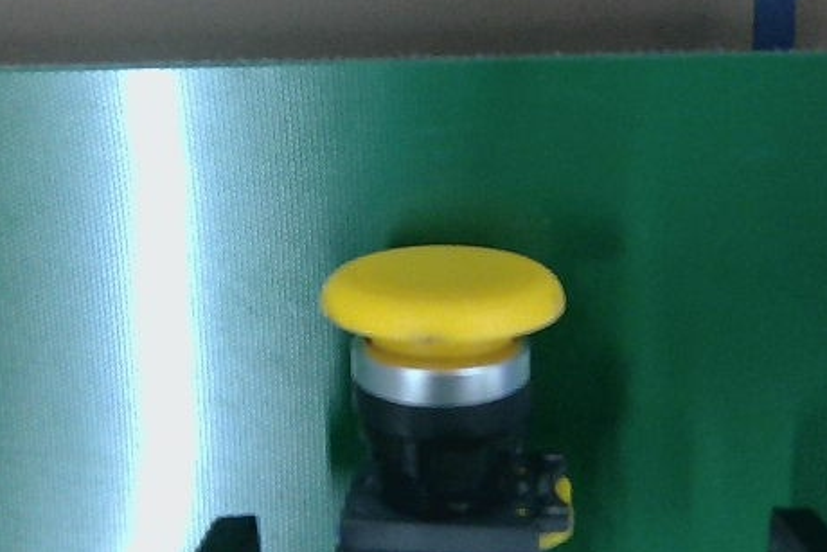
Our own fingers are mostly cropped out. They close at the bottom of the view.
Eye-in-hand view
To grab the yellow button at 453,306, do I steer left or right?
Aligning the TCP with the yellow button at 453,306 requires a shift to the left.

